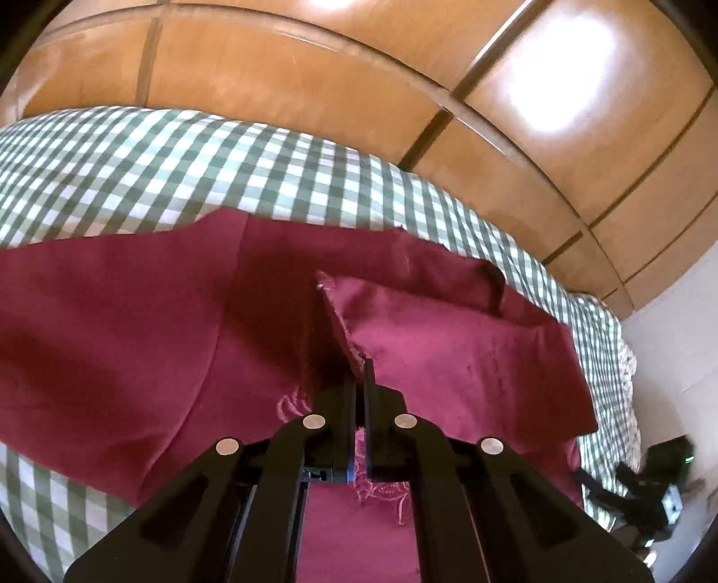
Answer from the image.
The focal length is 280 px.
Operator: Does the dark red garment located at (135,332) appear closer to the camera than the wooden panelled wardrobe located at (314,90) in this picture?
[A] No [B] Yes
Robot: [B]
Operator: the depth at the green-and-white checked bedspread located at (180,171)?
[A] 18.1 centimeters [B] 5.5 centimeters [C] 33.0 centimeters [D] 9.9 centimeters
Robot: [A]
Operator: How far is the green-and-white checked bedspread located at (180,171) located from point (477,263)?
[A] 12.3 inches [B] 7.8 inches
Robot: [A]
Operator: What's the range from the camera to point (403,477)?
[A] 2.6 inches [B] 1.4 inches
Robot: [A]
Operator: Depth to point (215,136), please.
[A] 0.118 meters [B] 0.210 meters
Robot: [B]
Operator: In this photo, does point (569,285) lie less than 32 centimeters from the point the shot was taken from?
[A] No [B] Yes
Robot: [A]
